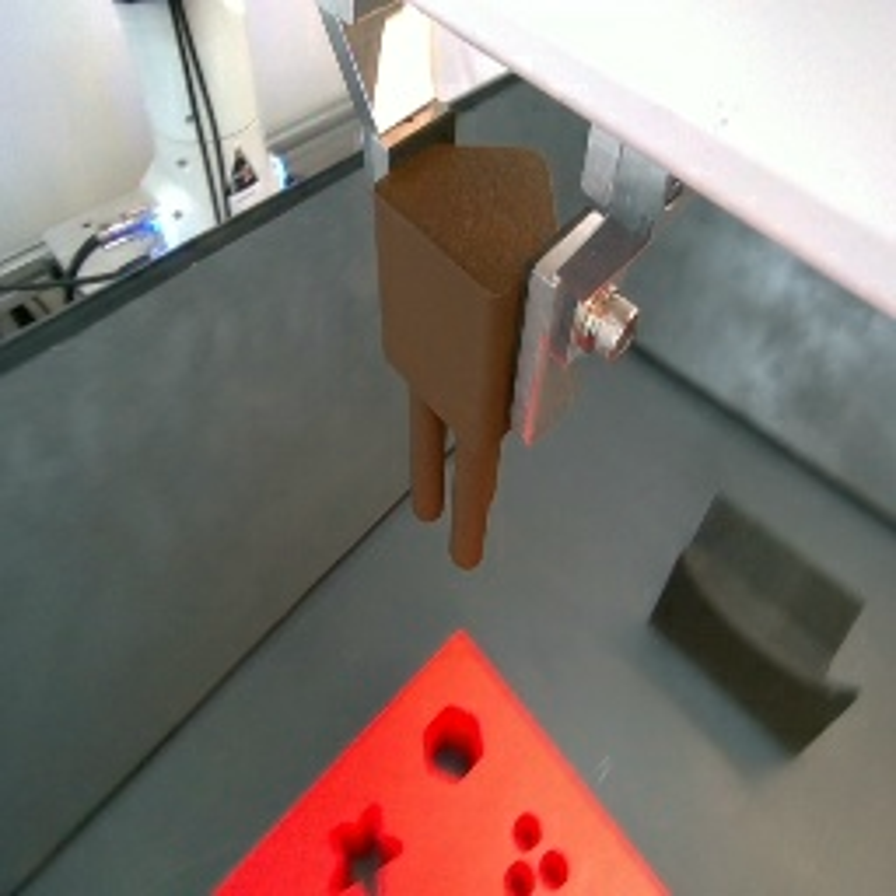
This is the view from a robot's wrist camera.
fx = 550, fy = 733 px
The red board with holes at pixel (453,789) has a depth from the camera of 325 mm.
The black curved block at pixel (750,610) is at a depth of 443 mm.
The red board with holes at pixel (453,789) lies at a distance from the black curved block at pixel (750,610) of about 278 mm.
